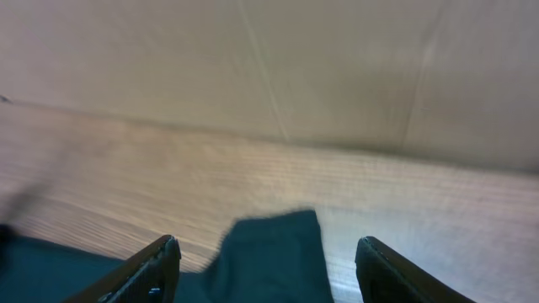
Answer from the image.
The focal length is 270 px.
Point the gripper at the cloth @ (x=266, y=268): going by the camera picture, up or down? In the gripper's camera frame, the direction toward the cloth @ (x=266, y=268) is down.
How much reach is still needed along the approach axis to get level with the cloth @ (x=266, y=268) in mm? Measured along the approach axis, the fingertips are short of the cloth @ (x=266, y=268) by 134 millimetres.
